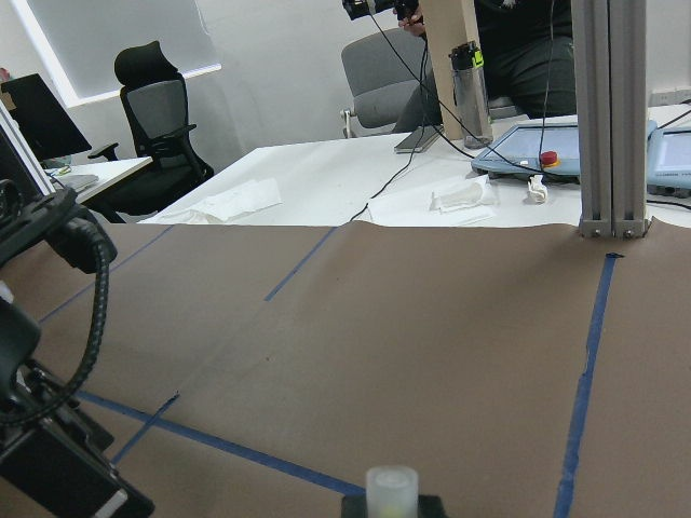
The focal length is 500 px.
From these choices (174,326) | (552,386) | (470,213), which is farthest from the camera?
(470,213)

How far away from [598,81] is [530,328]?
0.819 feet

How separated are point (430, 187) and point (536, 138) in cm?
24.4

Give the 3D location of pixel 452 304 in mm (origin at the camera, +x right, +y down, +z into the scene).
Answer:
(118, 53, 556)

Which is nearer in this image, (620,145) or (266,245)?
(620,145)

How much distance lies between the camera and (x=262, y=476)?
0.432 metres

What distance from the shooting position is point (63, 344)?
733 millimetres

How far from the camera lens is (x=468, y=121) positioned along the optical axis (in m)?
1.174

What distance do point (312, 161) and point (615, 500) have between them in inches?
48.90

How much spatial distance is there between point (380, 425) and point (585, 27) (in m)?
0.413

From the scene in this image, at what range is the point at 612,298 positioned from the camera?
1.617 ft

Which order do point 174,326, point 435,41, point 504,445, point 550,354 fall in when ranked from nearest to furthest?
point 504,445, point 550,354, point 174,326, point 435,41

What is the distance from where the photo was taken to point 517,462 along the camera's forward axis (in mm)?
376

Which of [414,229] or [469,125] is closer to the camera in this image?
[414,229]

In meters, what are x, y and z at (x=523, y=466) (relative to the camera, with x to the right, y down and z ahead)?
(0.131, 0.156, 0.371)

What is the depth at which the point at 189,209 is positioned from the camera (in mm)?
1307

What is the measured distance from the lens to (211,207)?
4.303 feet

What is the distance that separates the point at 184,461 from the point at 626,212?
524 mm

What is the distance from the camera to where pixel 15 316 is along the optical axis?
0.278 metres

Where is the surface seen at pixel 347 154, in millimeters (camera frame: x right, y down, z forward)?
(1, -291, 1417)

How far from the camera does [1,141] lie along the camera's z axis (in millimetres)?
1076

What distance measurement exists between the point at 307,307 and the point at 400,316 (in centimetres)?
13.0

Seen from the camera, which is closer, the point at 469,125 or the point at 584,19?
the point at 584,19
